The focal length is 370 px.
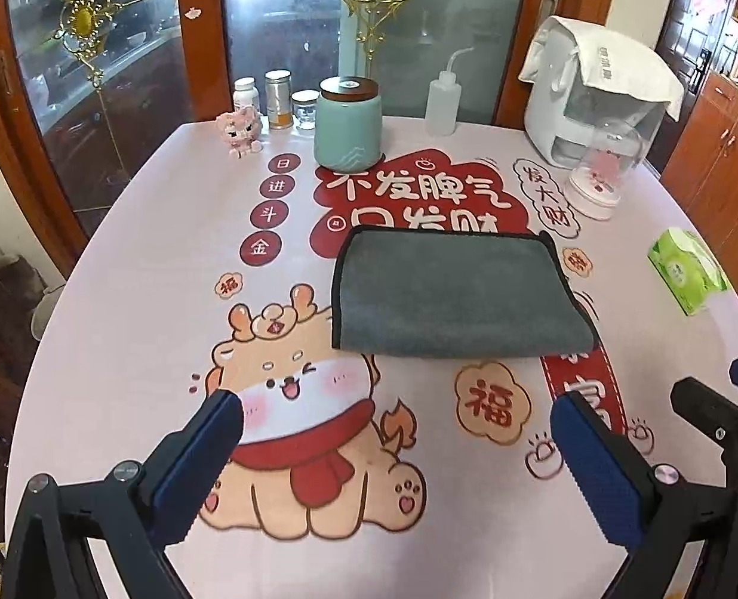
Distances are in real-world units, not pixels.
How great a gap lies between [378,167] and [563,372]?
1.378ft

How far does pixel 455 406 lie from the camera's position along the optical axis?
338 millimetres

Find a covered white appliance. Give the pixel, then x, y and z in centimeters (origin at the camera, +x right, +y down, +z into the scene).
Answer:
(599, 94), at (40.8, -36.9, 48.8)

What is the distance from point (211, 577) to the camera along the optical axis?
0.227m

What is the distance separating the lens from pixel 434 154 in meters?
0.615

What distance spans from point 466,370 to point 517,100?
25.10 inches

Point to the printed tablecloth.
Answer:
(156, 256)

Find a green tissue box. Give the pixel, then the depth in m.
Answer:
(688,270), 0.395 m

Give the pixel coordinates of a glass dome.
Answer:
(603,172)

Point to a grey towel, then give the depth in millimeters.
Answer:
(448, 292), 408 millimeters

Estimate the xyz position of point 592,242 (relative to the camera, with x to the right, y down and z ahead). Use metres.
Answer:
(0.350, -0.088, 0.496)

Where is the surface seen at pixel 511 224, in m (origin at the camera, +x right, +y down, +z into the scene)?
(0.210, -0.112, 0.507)

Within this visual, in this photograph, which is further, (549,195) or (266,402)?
(549,195)

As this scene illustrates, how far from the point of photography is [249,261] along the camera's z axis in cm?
44.2

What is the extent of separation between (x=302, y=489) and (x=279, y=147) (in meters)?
0.555

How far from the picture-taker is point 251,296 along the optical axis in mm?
409

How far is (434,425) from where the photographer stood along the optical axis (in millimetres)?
326

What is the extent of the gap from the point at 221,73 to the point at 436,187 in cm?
51.7

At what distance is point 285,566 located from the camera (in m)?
0.242

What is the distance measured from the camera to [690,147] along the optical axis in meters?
1.428

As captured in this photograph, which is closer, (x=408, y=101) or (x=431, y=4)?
(x=431, y=4)

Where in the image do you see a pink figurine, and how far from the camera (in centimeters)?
(241, 130), 55.8 centimeters

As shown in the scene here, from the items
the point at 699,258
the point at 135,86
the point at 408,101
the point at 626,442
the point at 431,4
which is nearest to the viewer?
the point at 626,442
